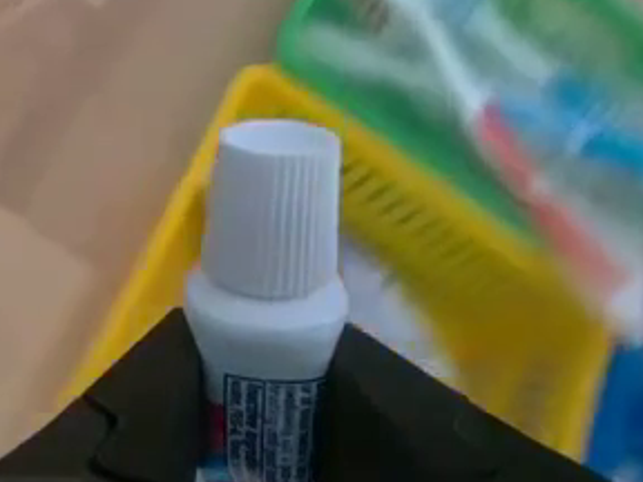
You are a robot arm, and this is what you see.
Need to know the nearer one: pixel x=461, y=451 or the small white squeeze tube at x=264, y=309.
Answer:
pixel x=461, y=451
Pixel x=14, y=293 or pixel x=358, y=275, farther from camera?
Answer:
pixel x=358, y=275
At what distance from the camera does pixel x=411, y=471 appear? [centimetres]
Answer:
6.9
Distance of pixel x=315, y=150 from the lens? [centimetres]
Answer:
9.1
does the camera sit more than 20 centimeters from pixel x=445, y=130
Yes or no?
Answer:
yes
what is distance of pixel x=485, y=371 to the camera
[centimetres]
Answer:
28.3
